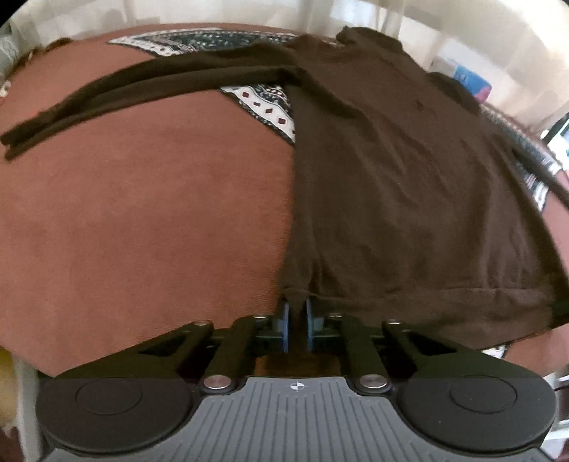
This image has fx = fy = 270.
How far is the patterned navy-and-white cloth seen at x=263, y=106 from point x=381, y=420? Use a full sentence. The real-world distance between the patterned navy-and-white cloth seen at x=263, y=106 and point x=381, y=420 is approximately 11.0 in.
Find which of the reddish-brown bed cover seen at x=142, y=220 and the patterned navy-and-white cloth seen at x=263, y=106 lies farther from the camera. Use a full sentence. Between the patterned navy-and-white cloth seen at x=263, y=106 and the reddish-brown bed cover seen at x=142, y=220, the one that lies farther from the camera is the patterned navy-and-white cloth.
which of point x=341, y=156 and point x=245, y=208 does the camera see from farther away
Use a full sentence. Comparing point x=341, y=156 with point x=245, y=208, the object at greater depth is point x=341, y=156.
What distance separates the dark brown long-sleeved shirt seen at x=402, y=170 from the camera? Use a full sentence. The dark brown long-sleeved shirt seen at x=402, y=170 has a depth from the camera of 9.2 in.
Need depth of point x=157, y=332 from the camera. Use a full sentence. Relative to the camera, point x=157, y=332 sits at a depth of 5.5 in.
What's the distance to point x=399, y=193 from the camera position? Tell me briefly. Measured from the camera, point x=399, y=193 is 8.6 in away.
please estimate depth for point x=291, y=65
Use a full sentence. Relative to the camera, point x=291, y=65 sits at a depth of 11.0 in.
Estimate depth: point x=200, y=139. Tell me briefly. Point x=200, y=139 appears at a camera distance of 8.6 in.
